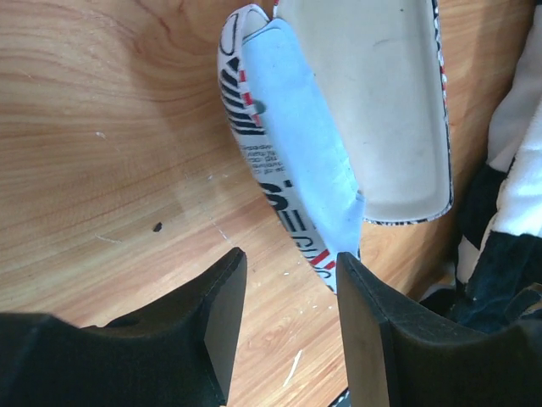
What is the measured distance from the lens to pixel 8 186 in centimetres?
11.6

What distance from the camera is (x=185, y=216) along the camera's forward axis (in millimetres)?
162

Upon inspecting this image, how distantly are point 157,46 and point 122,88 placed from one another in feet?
0.062

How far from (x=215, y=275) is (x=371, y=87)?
0.357 feet

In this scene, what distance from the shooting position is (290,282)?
23.3 cm

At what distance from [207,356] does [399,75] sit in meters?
0.134

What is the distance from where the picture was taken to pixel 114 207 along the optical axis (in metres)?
0.140

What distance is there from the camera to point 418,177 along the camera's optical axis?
0.191 m

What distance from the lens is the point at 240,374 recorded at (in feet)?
0.778

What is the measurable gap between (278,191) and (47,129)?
0.079 metres

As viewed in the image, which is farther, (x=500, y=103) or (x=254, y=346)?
(x=500, y=103)

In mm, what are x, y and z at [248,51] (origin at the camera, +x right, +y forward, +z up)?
(-8, 127, 53)

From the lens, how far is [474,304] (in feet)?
1.006

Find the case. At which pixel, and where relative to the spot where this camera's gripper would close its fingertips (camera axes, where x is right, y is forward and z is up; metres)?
[384, 101], offset (0.044, 0.015, 0.067)

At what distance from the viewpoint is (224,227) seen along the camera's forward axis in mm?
179

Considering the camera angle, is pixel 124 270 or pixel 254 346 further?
pixel 254 346

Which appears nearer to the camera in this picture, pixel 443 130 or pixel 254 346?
pixel 443 130

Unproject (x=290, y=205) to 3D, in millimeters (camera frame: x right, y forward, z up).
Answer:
(8, 146, -1)
